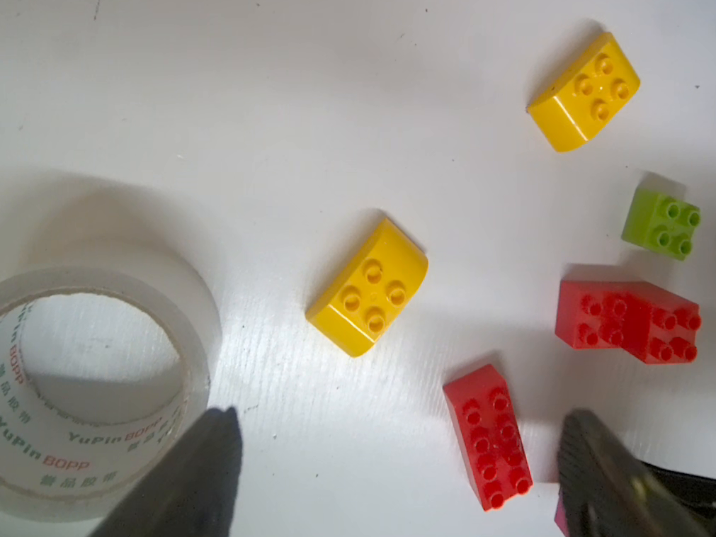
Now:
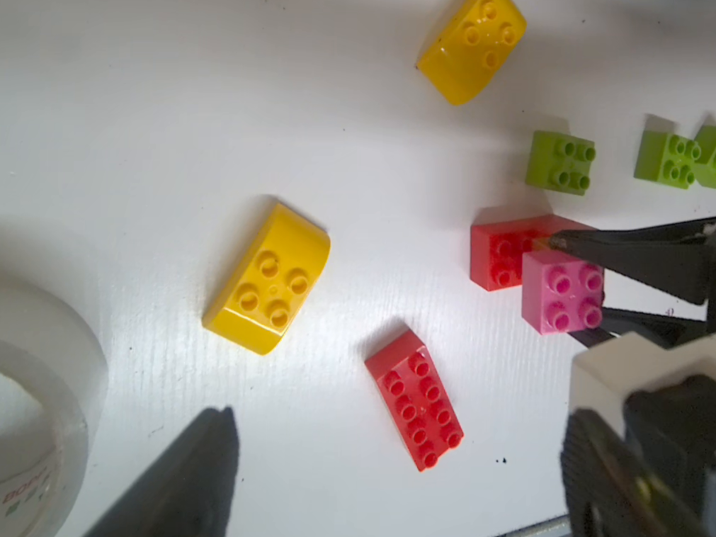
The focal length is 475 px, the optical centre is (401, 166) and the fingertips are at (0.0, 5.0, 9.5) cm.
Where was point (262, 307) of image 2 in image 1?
[362, 311]
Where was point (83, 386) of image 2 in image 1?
[210, 349]
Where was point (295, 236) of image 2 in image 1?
[398, 251]
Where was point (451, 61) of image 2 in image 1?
[562, 110]
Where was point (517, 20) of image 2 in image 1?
[631, 78]
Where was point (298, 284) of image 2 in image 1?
[396, 295]
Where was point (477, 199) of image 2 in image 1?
[572, 248]
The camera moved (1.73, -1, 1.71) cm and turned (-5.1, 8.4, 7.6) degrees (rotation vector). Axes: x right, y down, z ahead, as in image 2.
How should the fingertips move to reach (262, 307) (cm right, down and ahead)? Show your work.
Match in image 1: (362, 311)
Lens distortion: small
With the camera's turn undone = (362, 311) rotated by (5.1, -8.4, -7.6) degrees = (309, 277)
Shift in x = 309 - 262 = 47 px
Pixels from centre = 309 - 401 = -92 px
Depth = (focal length × move right - pixels from centre × move ahead) / shift = (475 × 1.73 - (-92) × 1.71) / 47 = (821.75 - (-157.32)) / 47 = 979.07 / 47 = 20.8 cm
Right of the camera ≈ -6.1 cm
Down from the camera ≈ 5.8 cm
Offset = (right, down, depth) - fingertips = (-6.1, 5.8, 20.8) - (0.0, 5.0, 9.5) = (-6.1, 0.8, 11.3) cm
Between the fingers? no
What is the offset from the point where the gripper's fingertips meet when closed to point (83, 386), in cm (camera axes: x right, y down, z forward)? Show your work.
Match in image 1: (210, 349)
Lens distortion: small
With the camera's turn undone = (210, 349) rotated by (5.1, -8.4, -7.6) degrees = (157, 341)
Shift in x = 157 - 83 = 74 px
Pixels from centre = 157 - 401 = -244 px
Depth = (focal length × move right - pixels from centre × move ahead) / shift = (475 × 1.73 - (-244) × 1.71) / 74 = (821.75 - (-417.24)) / 74 = 1238.99 / 74 = 16.7 cm
Right of the camera ≈ -11.2 cm
Down from the camera ≈ 7.3 cm
Offset = (right, down, depth) - fingertips = (-11.2, 7.3, 16.7) - (0.0, 5.0, 9.5) = (-11.2, 2.3, 7.2) cm
Between the fingers? no
